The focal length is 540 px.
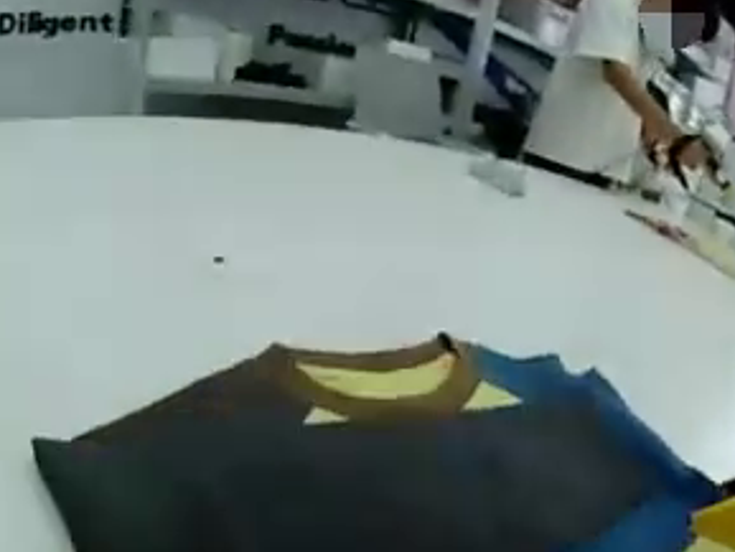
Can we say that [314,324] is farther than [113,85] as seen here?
No

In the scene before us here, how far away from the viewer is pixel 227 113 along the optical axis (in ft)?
7.73

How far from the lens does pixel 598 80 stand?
1.36 meters

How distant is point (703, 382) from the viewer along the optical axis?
451mm

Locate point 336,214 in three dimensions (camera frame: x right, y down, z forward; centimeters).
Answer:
(-3.0, -6.2, 55.1)

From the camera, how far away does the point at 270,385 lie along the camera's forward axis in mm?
263

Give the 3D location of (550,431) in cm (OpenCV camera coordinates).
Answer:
(10.9, 8.3, 29.2)

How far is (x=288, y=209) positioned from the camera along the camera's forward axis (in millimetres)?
531

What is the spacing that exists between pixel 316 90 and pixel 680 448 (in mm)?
2122

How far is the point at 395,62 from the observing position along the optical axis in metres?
2.26

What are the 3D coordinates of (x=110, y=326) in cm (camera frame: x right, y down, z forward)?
(-14.4, 2.6, 28.0)

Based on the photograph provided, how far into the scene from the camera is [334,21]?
2712 millimetres

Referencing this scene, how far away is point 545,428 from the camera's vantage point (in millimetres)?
292

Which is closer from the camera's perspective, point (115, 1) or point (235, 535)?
point (235, 535)

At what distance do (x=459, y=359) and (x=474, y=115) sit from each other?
8.530ft

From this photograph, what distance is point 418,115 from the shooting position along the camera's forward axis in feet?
7.73

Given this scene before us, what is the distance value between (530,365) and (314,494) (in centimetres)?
20.6

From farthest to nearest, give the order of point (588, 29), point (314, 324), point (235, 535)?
1. point (588, 29)
2. point (314, 324)
3. point (235, 535)

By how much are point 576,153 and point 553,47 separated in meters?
1.59

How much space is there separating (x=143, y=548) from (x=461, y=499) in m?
0.14

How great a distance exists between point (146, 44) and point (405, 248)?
1636 millimetres

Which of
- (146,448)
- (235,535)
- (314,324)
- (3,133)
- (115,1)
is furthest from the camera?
(115,1)

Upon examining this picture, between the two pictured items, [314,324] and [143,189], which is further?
[143,189]
